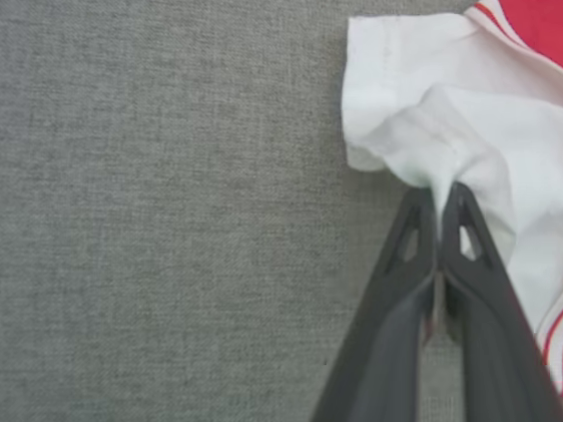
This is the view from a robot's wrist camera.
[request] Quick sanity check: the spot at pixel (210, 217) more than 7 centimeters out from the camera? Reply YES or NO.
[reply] YES
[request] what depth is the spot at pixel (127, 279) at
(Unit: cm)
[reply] About 15.7 centimeters.
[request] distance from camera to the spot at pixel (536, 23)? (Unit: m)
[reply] The camera is 0.176 meters from the spot at pixel (536, 23).
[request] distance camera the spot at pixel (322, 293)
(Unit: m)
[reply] Approximately 0.160 meters.
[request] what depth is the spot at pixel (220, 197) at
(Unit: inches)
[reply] Its depth is about 6.4 inches.
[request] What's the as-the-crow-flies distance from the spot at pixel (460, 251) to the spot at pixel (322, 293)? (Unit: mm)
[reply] Close to 84 millimeters.
